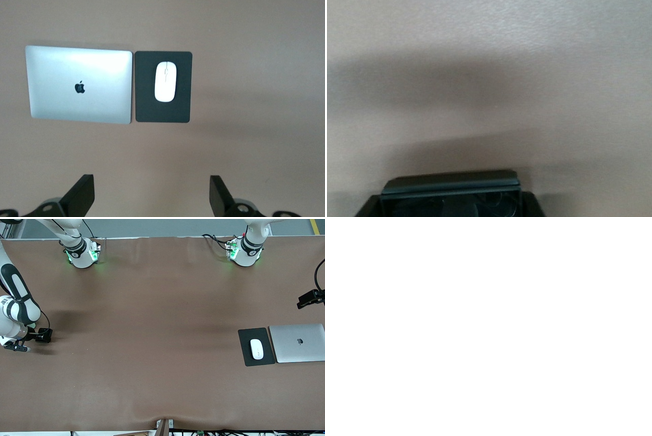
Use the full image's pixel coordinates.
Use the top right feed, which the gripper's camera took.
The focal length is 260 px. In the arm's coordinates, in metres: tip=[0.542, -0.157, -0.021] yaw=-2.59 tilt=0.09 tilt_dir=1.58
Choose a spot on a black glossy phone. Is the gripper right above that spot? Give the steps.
Black glossy phone: at (448, 185)
Spot straight below the gripper: (453, 201)
Error right in the picture ~ 0.002 m
Error up in the picture ~ 0.026 m
Picture right, in the arm's axes = (cos(yaw), sin(yaw)) = (cos(-2.59), sin(-2.59)) = (-0.852, -0.524)
Picture up, in the arm's axes = (-sin(yaw), cos(yaw)) = (0.524, -0.852)
Move = error right * picture right + error up * picture up = 0.002 * (-0.852, -0.524) + 0.026 * (0.524, -0.852) = (0.012, -0.023) m
Goal = tip + move = (0.542, -0.157) + (0.012, -0.023) = (0.554, -0.180) m
Distance to move = sqrt(0.012**2 + (-0.023)**2) = 0.026 m
Lined up (within 0.02 m)? 0.026 >= 0.02, so no
